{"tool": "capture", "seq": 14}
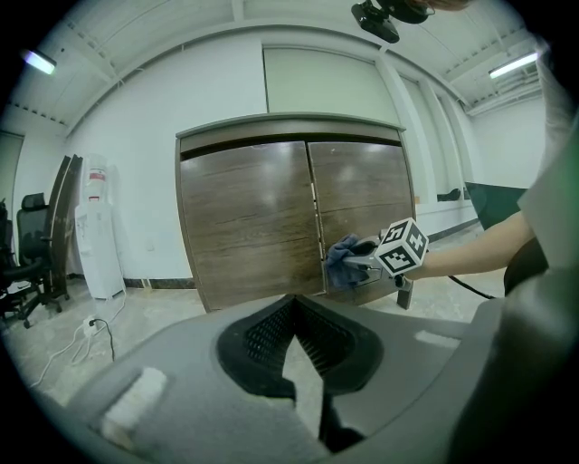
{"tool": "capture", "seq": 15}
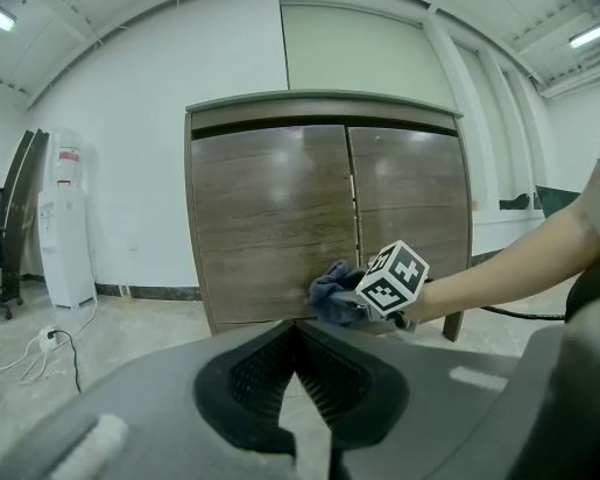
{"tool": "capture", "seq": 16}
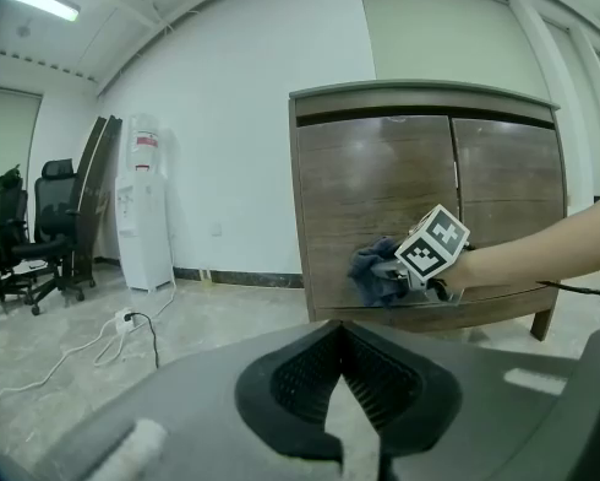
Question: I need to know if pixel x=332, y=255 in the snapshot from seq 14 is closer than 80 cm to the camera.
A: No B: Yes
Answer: B

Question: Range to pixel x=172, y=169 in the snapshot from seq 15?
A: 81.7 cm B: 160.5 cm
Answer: A

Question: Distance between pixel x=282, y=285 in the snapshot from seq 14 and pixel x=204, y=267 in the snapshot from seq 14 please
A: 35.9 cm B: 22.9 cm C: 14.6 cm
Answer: B

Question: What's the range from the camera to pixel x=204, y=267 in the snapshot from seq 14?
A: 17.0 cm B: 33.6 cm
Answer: B

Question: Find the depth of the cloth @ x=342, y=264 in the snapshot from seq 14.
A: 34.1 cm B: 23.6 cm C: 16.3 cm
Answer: A

